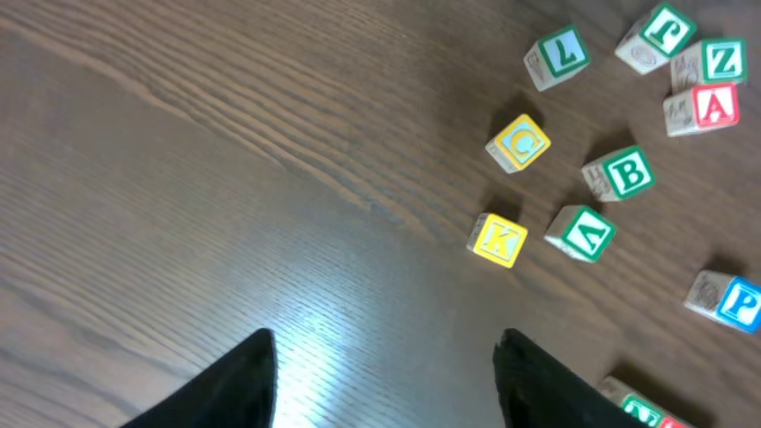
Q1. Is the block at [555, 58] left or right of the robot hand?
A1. right

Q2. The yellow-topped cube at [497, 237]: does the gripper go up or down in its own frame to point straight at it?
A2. down

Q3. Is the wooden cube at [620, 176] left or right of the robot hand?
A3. right

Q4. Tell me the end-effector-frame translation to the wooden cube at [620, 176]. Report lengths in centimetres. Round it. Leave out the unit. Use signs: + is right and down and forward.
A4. [17, 2, 18]

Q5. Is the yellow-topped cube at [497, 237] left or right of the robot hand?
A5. right

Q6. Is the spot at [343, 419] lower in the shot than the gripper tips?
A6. yes

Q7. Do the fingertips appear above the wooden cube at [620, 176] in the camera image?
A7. no

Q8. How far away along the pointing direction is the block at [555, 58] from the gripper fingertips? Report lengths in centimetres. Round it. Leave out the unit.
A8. 22

